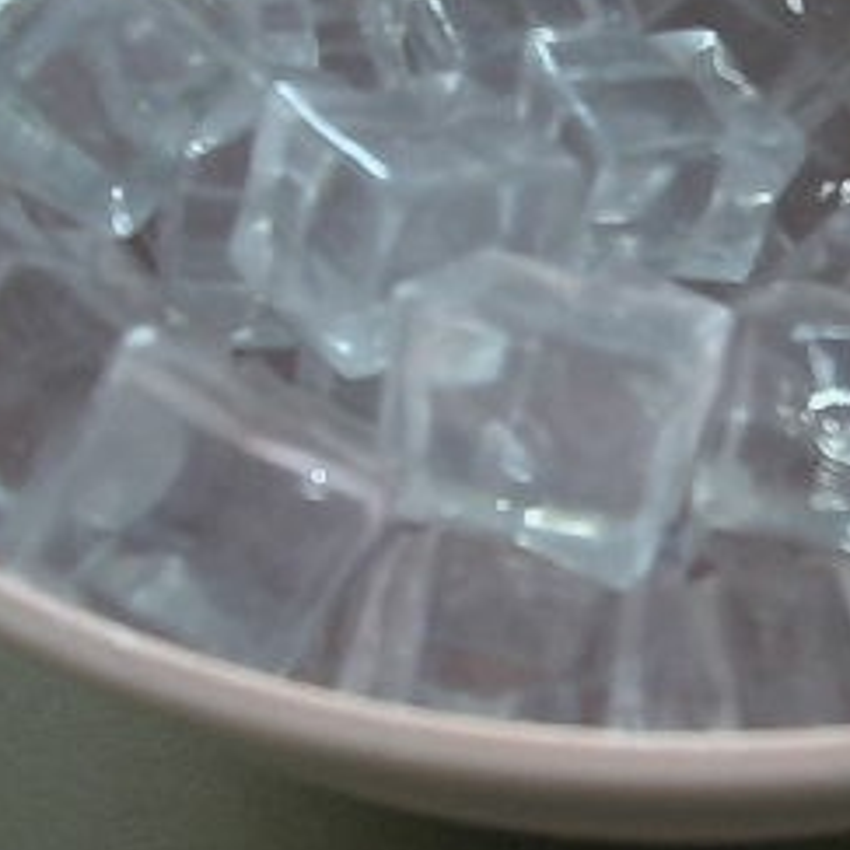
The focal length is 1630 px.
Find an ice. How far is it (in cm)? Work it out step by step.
Location: (585, 309)
Edges: (392, 352), (689, 454)
Size in the image = √((689 - 392)² + (454 - 352)²) = 314 px
Physical size ≈ 2.7 cm
Distance from the camera = focal length · physical size / size in the image = 1630 · 2.7 / 314 = 14.0 cm
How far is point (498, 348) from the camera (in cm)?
14.3
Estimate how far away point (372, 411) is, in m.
0.144
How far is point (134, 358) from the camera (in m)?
0.131
